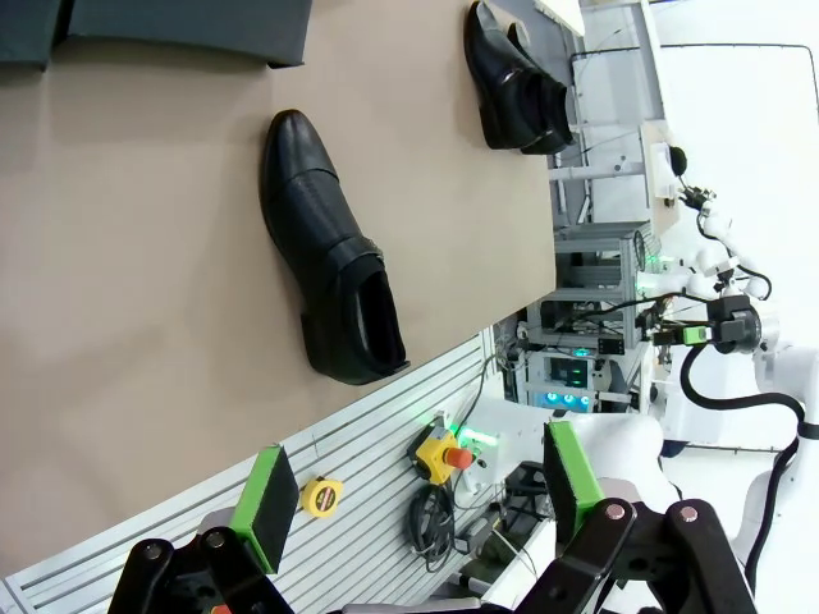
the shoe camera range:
397 millimetres
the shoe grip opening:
79 millimetres
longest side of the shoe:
267 millimetres
